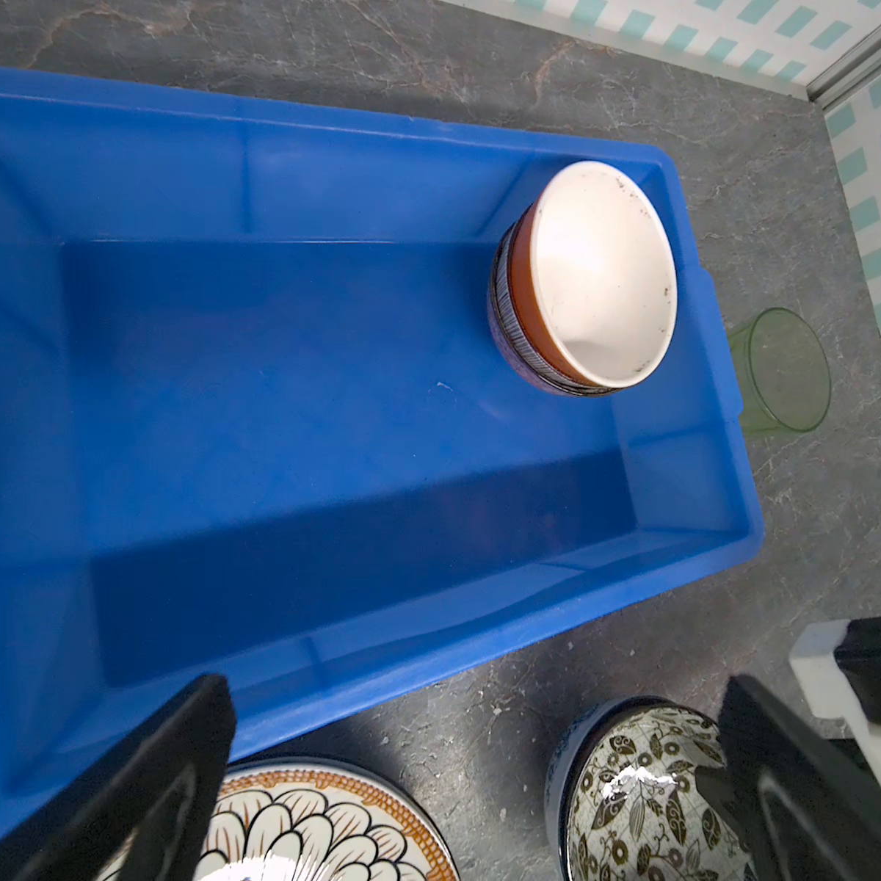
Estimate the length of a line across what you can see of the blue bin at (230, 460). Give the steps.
Physical size ≈ 24.1 cm
Edge pixels: (241, 98), (365, 707)
Apparent size = √((365 − 241)² + (707 − 98)²) = 621 px
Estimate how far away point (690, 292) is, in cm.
30.5
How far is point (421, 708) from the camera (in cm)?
29.3
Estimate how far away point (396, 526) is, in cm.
29.9
